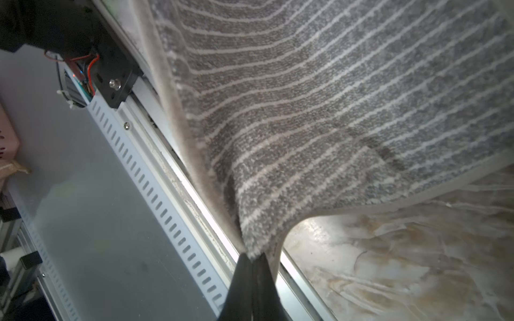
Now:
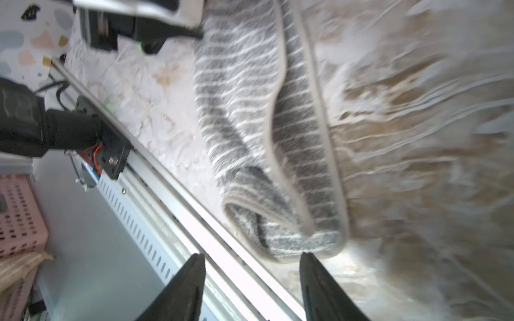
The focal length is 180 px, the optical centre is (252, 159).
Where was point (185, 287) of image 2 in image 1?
on the gripper
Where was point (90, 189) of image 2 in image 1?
[78, 108]
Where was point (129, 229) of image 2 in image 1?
[129, 169]
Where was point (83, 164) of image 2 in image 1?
[67, 73]
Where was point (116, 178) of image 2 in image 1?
[115, 107]
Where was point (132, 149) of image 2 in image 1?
[140, 76]
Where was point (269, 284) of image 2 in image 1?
[288, 269]
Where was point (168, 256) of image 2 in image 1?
[176, 212]
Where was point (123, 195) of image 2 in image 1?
[125, 130]
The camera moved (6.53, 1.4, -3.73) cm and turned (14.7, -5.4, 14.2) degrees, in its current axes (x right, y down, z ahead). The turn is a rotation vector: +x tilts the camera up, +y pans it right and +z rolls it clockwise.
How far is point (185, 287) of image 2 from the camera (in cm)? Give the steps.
Match in image 1: it moves with the camera, so can't triangulate
Depth ≈ 7.4 cm
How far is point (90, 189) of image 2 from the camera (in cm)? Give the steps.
Match in image 1: (78, 108)
Lens distortion: small
Without the rotation = (78, 108) rotated by (-14.7, 5.4, -14.2) degrees = (108, 195)
Parallax in x = 108 − 90 = 18 px
Pixels from centre = 108 − 252 = -144 px
Depth = (focal length × move right − pixels from centre × move ahead) / parallax = (180 × 6.53 − (-144) × (-3.73)) / 18 = (1175.4 − 537.12) / 18 = 638.28 / 18 = 35.5 cm
